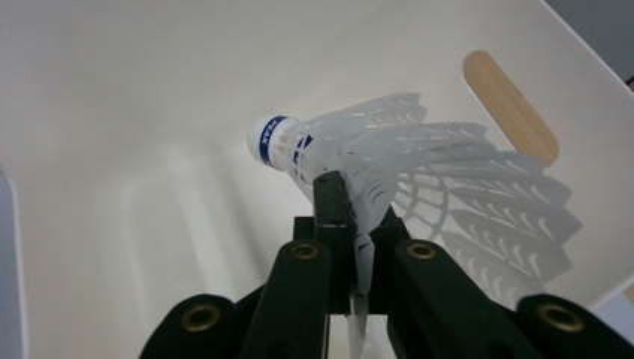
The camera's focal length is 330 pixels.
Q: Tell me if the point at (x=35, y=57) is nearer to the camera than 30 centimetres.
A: Yes.
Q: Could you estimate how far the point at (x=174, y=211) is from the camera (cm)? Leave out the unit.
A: 22.4
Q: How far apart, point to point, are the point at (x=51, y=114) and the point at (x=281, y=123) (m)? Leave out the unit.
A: 0.117
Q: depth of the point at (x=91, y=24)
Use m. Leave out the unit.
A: 0.142
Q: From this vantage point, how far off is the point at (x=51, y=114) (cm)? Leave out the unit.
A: 15.7
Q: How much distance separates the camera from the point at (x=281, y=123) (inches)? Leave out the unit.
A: 5.3
